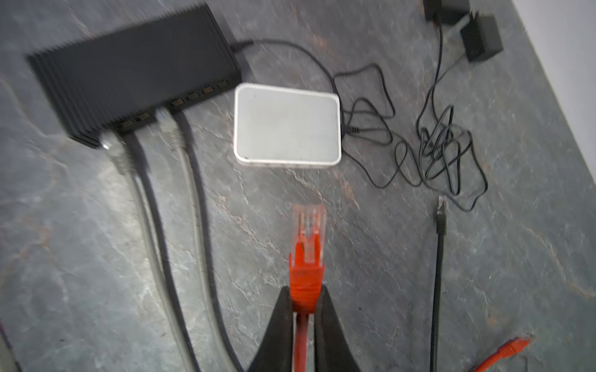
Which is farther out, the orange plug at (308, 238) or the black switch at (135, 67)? black switch
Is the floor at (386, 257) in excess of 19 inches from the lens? no
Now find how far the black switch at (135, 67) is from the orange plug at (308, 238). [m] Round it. 0.20
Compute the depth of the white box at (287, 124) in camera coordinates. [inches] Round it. 8
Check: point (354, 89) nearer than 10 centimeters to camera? no
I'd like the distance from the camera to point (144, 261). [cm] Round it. 18
